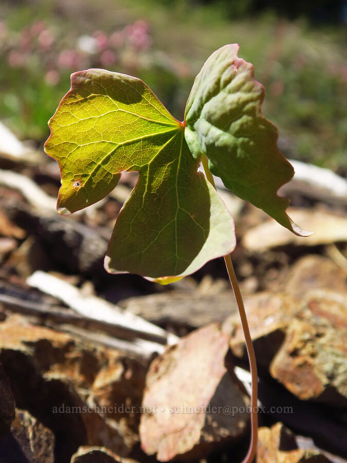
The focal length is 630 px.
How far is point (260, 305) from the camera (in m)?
0.180
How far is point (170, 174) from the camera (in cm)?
12.8
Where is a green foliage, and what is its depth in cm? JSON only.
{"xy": [168, 163], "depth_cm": 12.8}
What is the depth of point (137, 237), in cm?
12.6
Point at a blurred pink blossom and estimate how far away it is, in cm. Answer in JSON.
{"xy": [138, 35], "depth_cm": 49.2}
